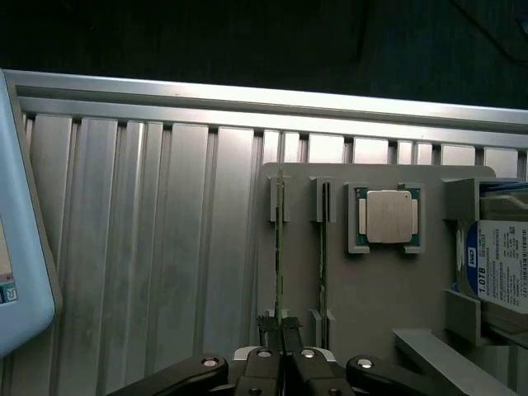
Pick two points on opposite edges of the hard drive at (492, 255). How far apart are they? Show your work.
True span ≈ 9.9 cm
Endpoints: (492, 186), (492, 324)
Span in the image = 324 - 186 = 138 px
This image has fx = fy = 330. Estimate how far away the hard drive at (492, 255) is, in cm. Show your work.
Distance from the camera = focal length · true span / span in the image = 330 · 9.9 / 138 = 23.7 cm
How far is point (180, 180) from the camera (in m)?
0.28
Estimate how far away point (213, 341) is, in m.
0.28
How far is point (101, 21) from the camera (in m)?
1.11
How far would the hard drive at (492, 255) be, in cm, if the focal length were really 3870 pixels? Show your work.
Distance from the camera = focal length · true span / span in the image = 3870 · 9.9 / 138 = 277.6 cm
